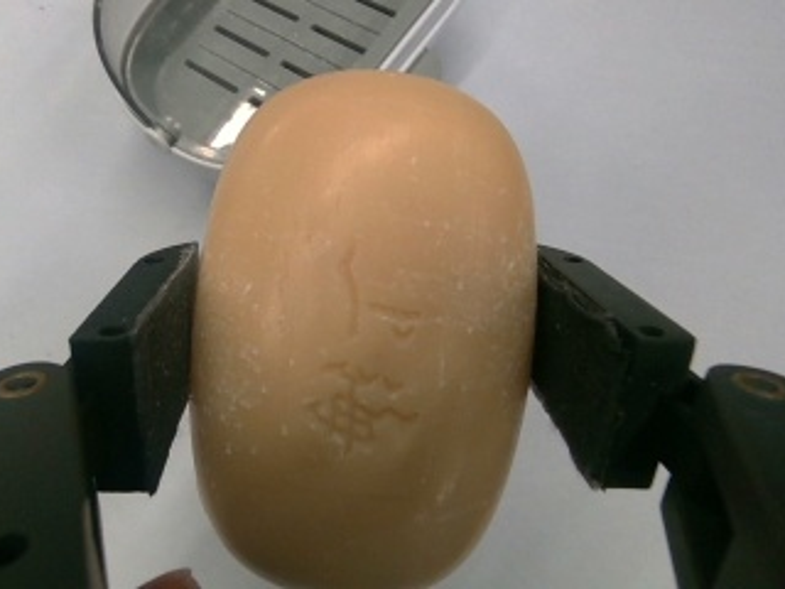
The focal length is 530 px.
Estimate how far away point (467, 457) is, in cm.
8.1
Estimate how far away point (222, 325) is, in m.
0.084
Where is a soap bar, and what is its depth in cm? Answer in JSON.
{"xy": [361, 332], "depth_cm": 7.7}
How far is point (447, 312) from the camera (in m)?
0.079
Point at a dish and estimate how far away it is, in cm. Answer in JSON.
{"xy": [234, 65], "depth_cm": 17.9}
